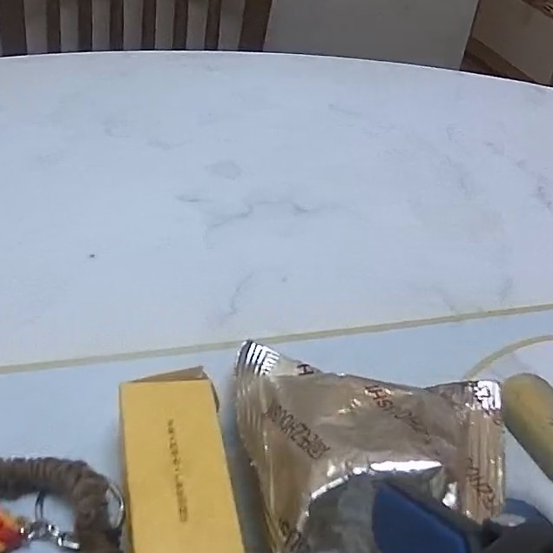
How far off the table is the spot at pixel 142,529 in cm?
The spot at pixel 142,529 is 3.2 cm above the table.
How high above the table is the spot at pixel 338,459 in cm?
The spot at pixel 338,459 is 4.4 cm above the table.
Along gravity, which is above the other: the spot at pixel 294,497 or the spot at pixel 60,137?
Of the spot at pixel 294,497 and the spot at pixel 60,137, the spot at pixel 294,497 is higher.
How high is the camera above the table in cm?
The lens's height over the table is 19.6 cm.
